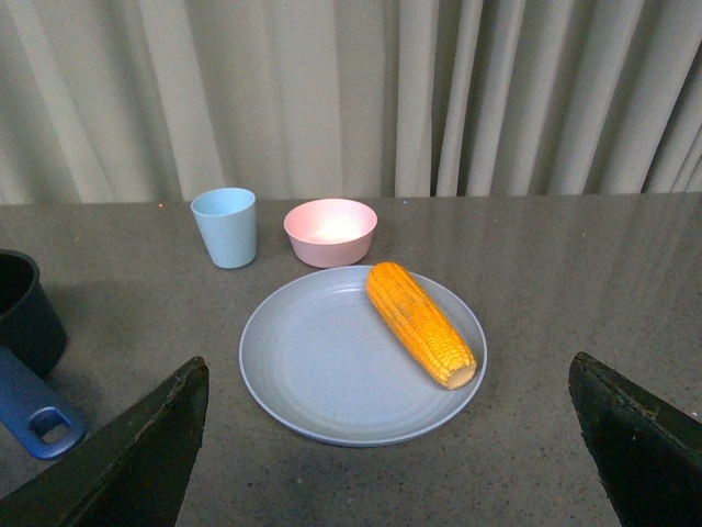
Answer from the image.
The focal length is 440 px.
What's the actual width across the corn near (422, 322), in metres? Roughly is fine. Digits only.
0.05

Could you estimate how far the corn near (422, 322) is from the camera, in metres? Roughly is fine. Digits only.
0.39

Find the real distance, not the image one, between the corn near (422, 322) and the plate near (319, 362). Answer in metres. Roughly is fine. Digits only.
0.10

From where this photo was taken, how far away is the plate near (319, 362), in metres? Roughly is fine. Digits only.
0.41

